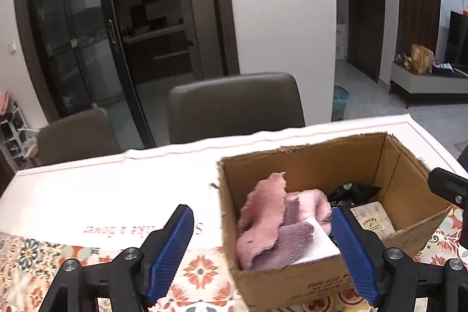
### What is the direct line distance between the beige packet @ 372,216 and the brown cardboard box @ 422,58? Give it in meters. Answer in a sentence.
The segment joining the beige packet @ 372,216 and the brown cardboard box @ 422,58 has a length of 2.343 m.

